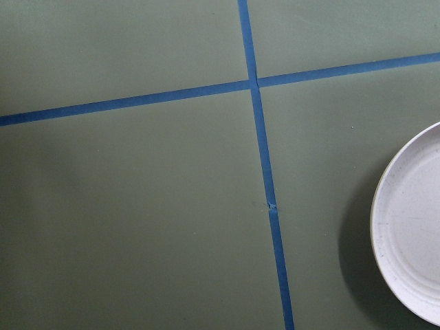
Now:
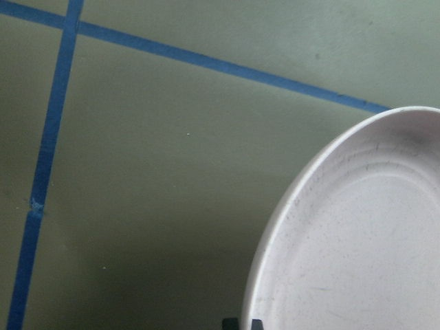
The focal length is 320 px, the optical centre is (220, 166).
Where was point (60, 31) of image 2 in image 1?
[249, 90]
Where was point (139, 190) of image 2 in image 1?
[331, 177]
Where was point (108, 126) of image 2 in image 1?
[298, 141]
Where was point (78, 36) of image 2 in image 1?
[260, 88]
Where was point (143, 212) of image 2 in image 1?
[338, 191]
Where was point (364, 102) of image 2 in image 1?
out of view
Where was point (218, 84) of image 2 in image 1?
[363, 82]
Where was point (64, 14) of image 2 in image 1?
[247, 78]
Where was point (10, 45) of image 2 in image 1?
[224, 111]
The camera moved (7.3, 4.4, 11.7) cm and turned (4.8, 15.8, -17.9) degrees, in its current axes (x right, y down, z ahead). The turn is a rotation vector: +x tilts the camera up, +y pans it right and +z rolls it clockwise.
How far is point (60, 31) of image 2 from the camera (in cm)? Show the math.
Match in image 1: (249, 90)
Lens distortion: small
Corrected for the turn = (249, 90) rotated by (-4.8, -15.8, 17.9) degrees = (179, 116)
Disparity in x = 179 − 60 = 119 px
Pixels from centre = 179 − 220 = -41 px
Depth = (focal length × move right − pixels from centre × move ahead) / disparity = (320 × 7.3 − (-41) × 11.7) / 119 = (2336 − (-479.7)) / 119 = 2815.7 / 119 = 23.7 cm
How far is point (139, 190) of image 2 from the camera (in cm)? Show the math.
Match in image 1: (331, 177)
Lens distortion: small
Corrected for the turn = (331, 177) rotated by (-4.8, -15.8, 17.9) degrees = (228, 221)
Disparity in x = 228 − 139 = 89 px
Pixels from centre = 228 − 220 = 8 px
Depth = (focal length × move right − pixels from centre × move ahead) / disparity = (320 × 7.3 − 8 × 11.7) / 89 = (2336 − 93.6) / 89 = 2242.4 / 89 = 25.2 cm
